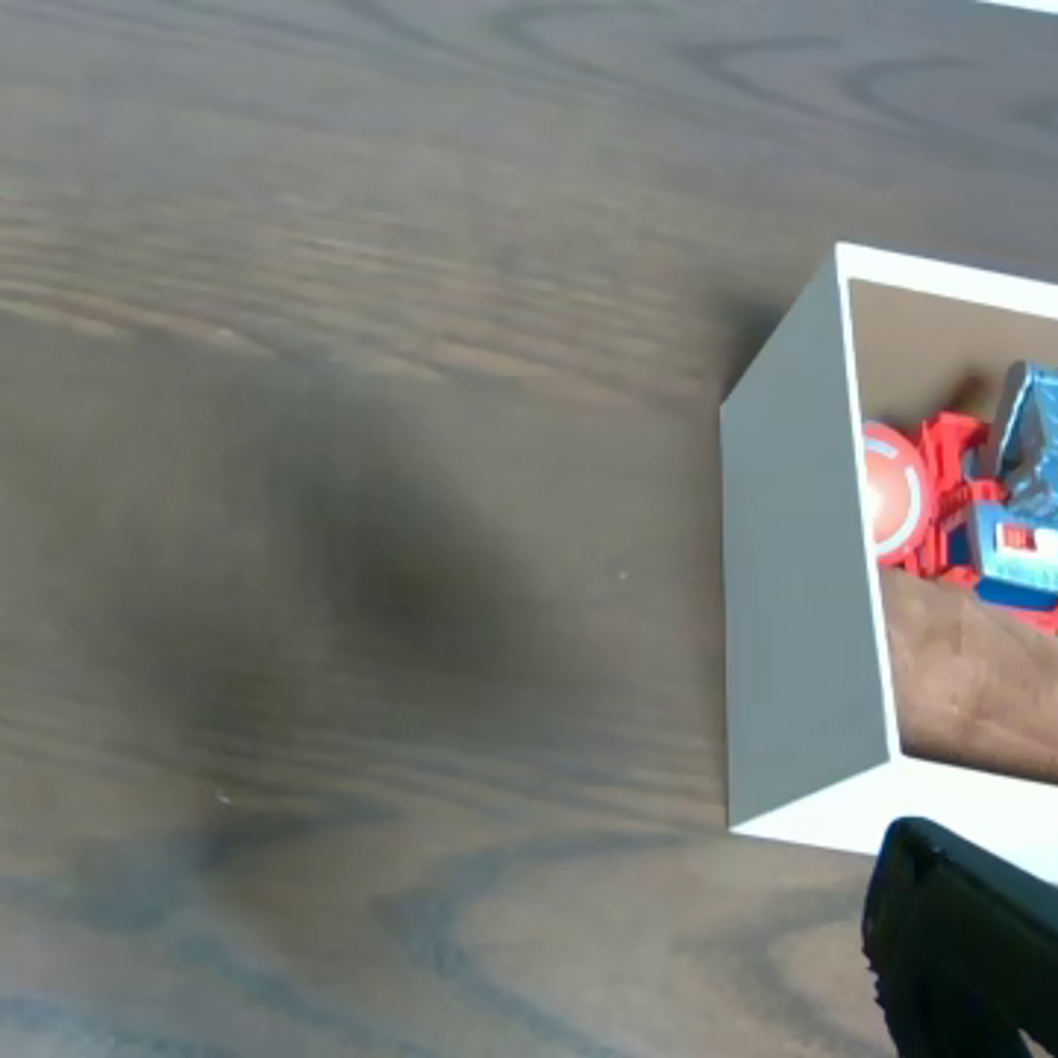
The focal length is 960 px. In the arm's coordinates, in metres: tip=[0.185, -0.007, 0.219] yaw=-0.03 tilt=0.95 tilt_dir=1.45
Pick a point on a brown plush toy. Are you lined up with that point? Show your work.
Brown plush toy: pixel (1006, 706)
Going straight down, the gripper lands at: (303, 984)
Error right in the picture ≈ 0.208 m
Error up in the picture ≈ 0.075 m
Picture right, in the arm's axes = (cos(yaw), sin(yaw)) = (cos(-0.03), sin(-0.03)) = (1.000, -0.030)
Picture up, in the arm's axes = (-sin(yaw), cos(yaw)) = (0.030, 1.000)
Move = error right × picture right + error up × picture up = 0.208 × (1.000, -0.030) + 0.075 × (0.030, 1.000) = (0.210, 0.069) m
New position = tip + move = (0.185, -0.007) + (0.210, 0.069) = (0.395, 0.062) m
Distance to move = √(0.210² + 0.069²) = 0.221 m
Lined up (within 0.02 m)? 0.221 ≥ 0.02, so no
